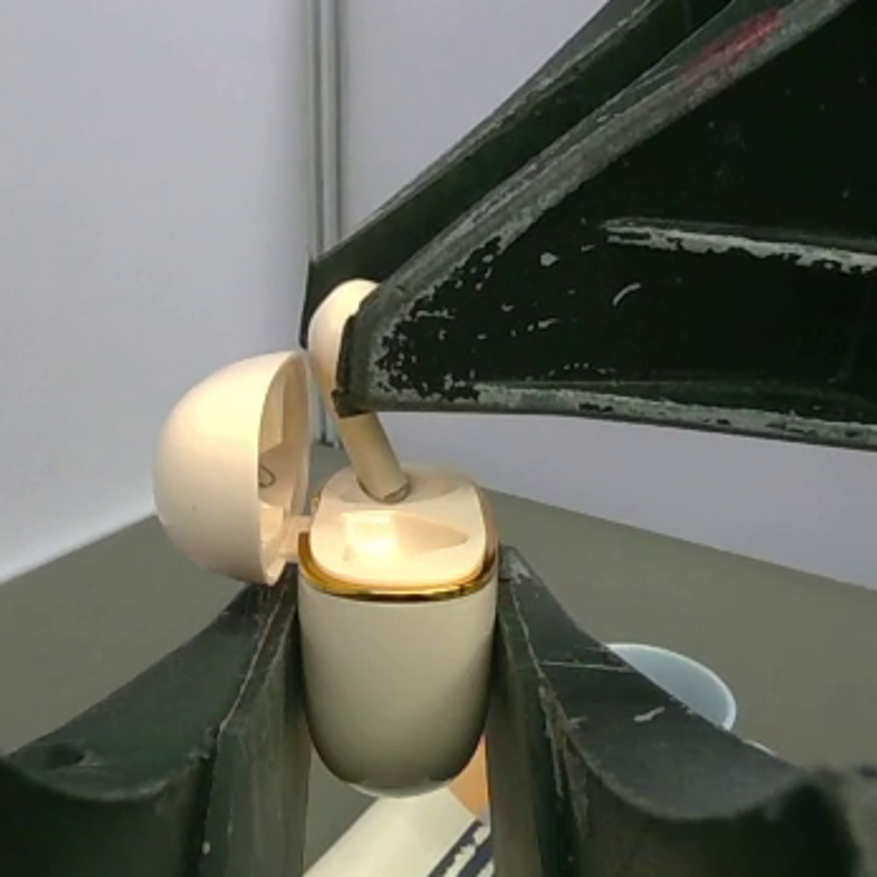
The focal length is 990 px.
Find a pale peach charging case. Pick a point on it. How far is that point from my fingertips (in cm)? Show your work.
Where the fingertips would meet: at (398, 571), depth ~ 14.9 cm
Pale peach charging case: at (398, 574), depth ~ 11.8 cm
Ahead = object depth - fingertip depth = 11.8 - 14.9 = -3.1 cm
Right of the fingertips ~ 0.0 cm
Down from the fingertips ~ -0.4 cm
Straight-line distance = sqrt(ahead**2 + right**2 + down**2) = sqrt((-3.1)**2 + 0.0**2 + (-0.4)**2) = 3.1 cm
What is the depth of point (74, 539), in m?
0.85
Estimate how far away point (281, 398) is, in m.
0.13
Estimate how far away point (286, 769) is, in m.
0.10
